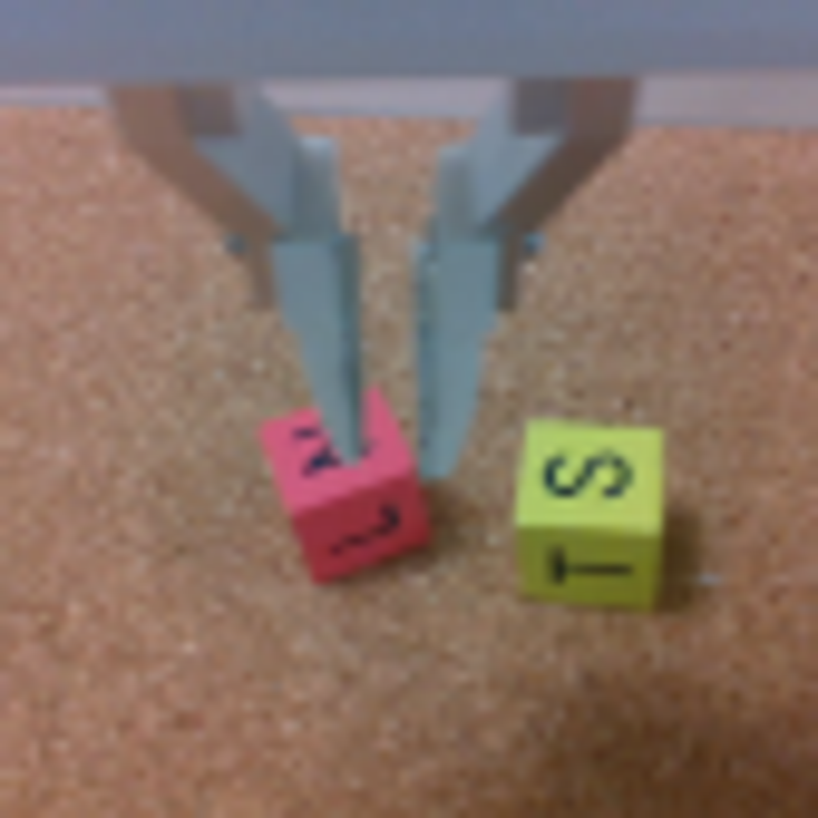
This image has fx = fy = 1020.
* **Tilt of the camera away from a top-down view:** 42 degrees
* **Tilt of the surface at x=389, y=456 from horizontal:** 2 degrees
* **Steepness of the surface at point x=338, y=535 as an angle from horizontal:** 90 degrees
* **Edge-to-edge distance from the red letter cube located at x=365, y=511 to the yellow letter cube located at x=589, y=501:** 2.4cm
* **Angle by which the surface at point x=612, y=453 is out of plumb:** 86 degrees
